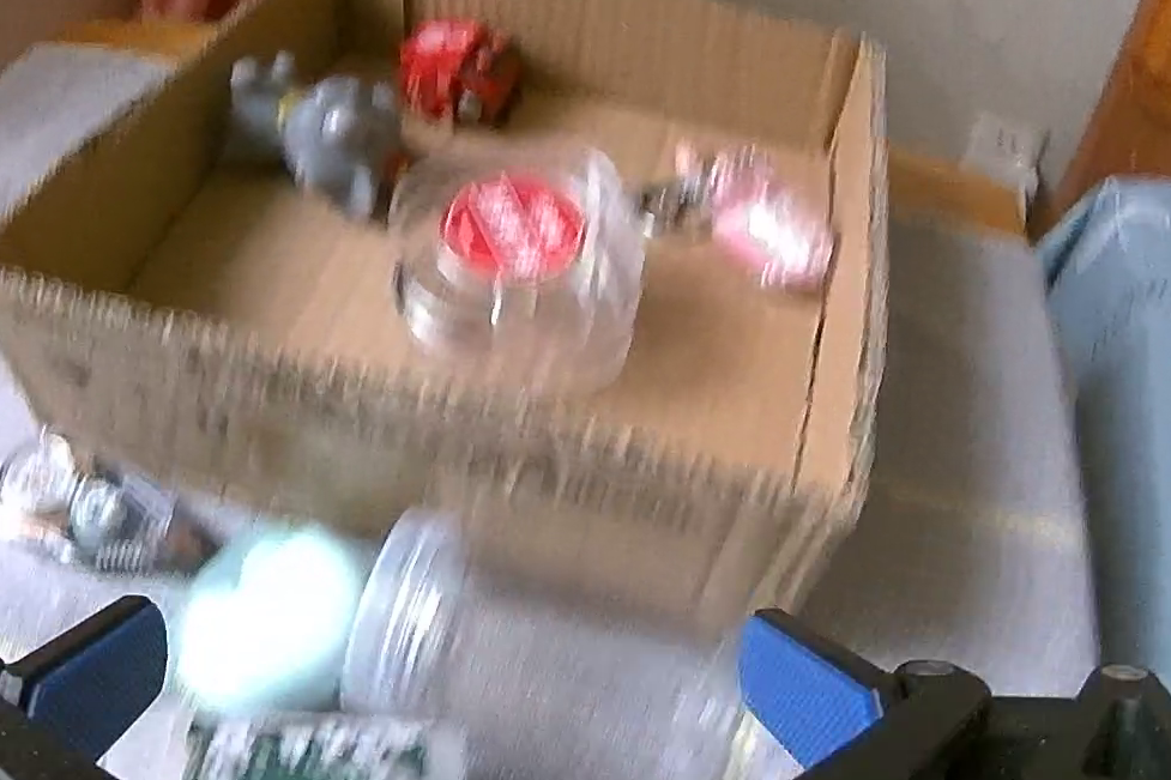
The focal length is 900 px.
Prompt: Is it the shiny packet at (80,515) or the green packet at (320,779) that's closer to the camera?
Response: green packet

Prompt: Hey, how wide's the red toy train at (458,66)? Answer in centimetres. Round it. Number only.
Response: 5

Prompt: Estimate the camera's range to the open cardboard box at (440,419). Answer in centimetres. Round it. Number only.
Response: 20

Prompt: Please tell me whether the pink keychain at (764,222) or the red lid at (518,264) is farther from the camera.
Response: pink keychain

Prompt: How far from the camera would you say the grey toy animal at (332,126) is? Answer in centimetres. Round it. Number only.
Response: 31

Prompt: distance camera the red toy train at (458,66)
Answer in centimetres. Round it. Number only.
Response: 36

